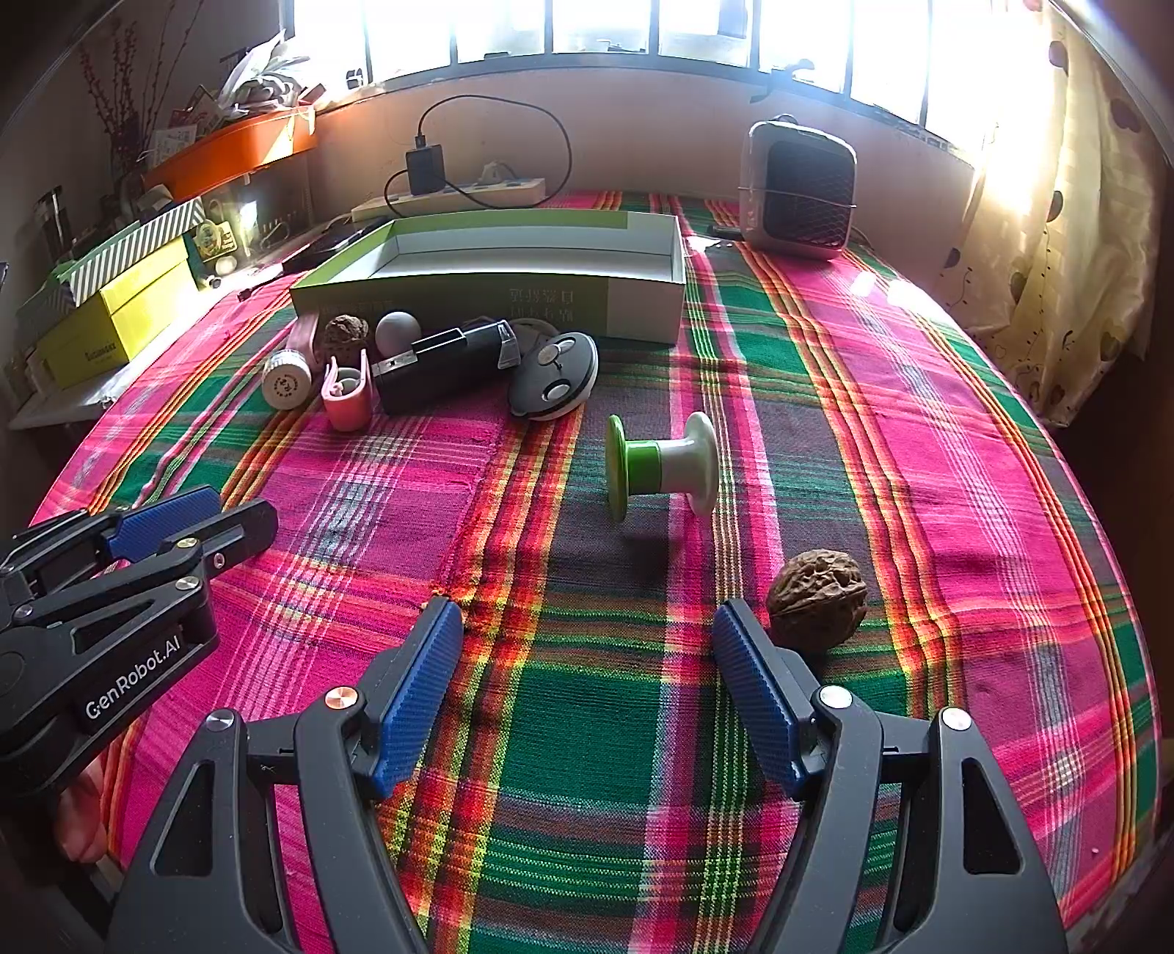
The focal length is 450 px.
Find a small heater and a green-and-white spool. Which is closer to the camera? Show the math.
Small heater: pixel (800, 191), depth ≈ 30.0 cm
Green-and-white spool: pixel (661, 464), depth ≈ 13.2 cm
Comparison: 13.2 < 30.0
Closer: green-and-white spool
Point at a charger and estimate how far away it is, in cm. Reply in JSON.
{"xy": [425, 169], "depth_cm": 43.8}
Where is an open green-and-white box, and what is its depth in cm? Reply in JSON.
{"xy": [514, 294], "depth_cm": 21.2}
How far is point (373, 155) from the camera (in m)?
0.489
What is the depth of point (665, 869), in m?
0.076
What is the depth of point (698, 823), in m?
0.084
